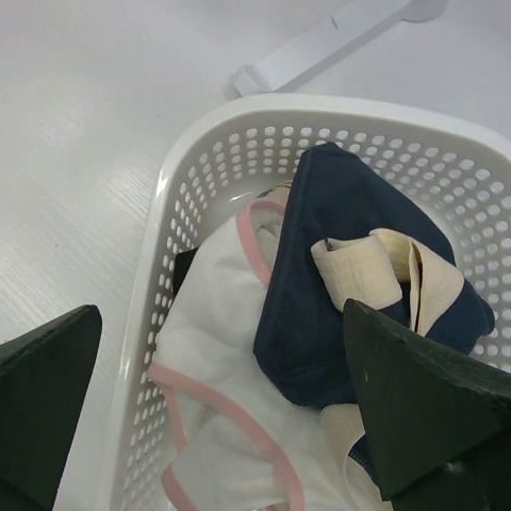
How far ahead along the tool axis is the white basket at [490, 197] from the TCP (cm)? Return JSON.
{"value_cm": 12.2}
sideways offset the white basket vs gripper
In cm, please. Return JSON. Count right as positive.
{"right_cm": 17.1}
